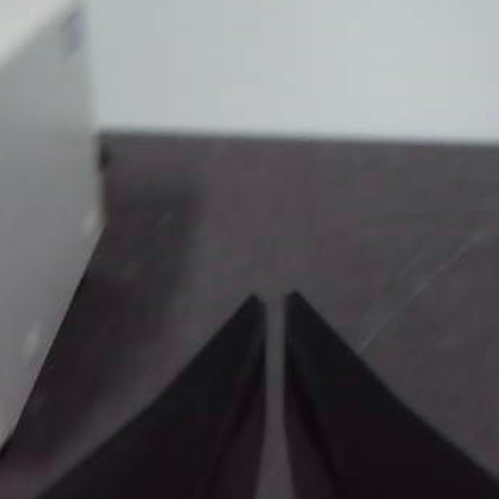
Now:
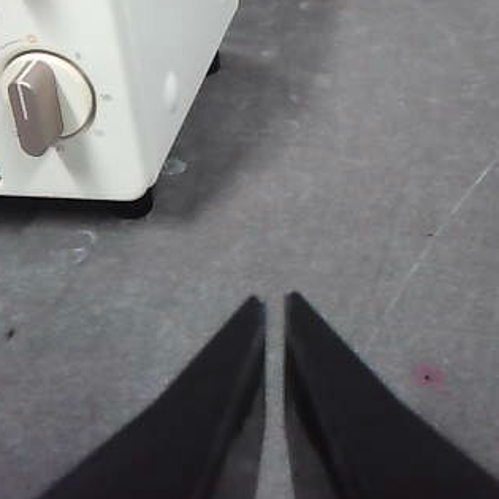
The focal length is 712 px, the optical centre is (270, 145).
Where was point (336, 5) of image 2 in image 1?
[195, 219]
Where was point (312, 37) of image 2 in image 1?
[172, 254]
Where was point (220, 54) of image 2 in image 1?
[85, 277]
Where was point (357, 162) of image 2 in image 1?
hidden
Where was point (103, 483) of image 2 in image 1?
on the gripper
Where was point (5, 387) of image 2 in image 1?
out of view
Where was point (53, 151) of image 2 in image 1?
out of view
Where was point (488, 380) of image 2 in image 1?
out of view
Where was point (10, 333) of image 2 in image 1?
out of view
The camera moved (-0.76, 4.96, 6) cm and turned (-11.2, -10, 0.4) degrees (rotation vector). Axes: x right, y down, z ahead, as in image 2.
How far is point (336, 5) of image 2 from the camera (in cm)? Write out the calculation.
Same point in image 1: (195, 219)
Lens distortion: small
Corrected for the turn = (195, 219) rotated by (11.2, 10, -0.4) degrees = (320, 79)
Disparity in y = 79 - 5 = 74 px
Pixels from centre = 79 - 145 = -66 px
Depth = (focal length * move down - pixels from centre * move ahead) / disparity = (712 * 4.96 - (-66) * 6) / 74 = (3531.52 - (-396)) / 74 = 3927.52 / 74 = 53.1 cm
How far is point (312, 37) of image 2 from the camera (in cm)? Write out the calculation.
Same point in image 1: (172, 254)
Lens distortion: small
Corrected for the turn = (172, 254) rotated by (11.2, 10, -0.4) degrees = (298, 114)
Disparity in y = 114 - 37 = 77 px
Pixels from centre = 114 - 145 = -31 px
Depth = (focal length * move down - pixels from centre * move ahead) / disparity = (712 * 4.96 - (-31) * 6) / 77 = (3531.52 - (-186)) / 77 = 3717.52 / 77 = 48.3 cm
